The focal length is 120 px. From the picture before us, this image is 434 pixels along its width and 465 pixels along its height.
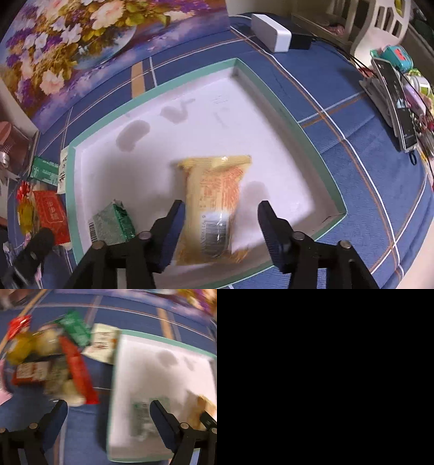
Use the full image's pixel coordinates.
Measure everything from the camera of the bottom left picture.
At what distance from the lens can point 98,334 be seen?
0.235 m

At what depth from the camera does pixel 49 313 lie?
275mm

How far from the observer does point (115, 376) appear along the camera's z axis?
0.703 feet

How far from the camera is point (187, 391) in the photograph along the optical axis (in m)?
0.215

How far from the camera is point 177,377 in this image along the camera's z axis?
226 millimetres

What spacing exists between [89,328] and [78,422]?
0.202 m

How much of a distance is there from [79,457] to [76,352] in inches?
6.94

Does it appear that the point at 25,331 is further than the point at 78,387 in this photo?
Yes

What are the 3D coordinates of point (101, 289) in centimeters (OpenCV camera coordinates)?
(-2.1, -26.2, 29.1)

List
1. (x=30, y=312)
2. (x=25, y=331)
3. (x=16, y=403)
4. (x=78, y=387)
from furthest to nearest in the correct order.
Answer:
(x=30, y=312) → (x=25, y=331) → (x=16, y=403) → (x=78, y=387)

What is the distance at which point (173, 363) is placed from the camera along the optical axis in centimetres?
23.7

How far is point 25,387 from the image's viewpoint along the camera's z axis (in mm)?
195

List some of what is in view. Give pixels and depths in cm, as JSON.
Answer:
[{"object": "white sachet", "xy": [102, 340], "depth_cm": 22.8}, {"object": "green packet", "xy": [145, 418], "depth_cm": 19.1}, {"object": "long red packet", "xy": [79, 368], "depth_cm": 18.0}, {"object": "tray", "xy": [157, 375], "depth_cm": 22.3}]

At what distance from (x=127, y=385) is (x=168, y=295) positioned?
312 millimetres

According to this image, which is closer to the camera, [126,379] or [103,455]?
[103,455]

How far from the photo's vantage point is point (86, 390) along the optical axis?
0.171 metres

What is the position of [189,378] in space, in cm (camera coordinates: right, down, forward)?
(18.3, 0.6, 22.7)

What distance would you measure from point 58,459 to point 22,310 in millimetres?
438
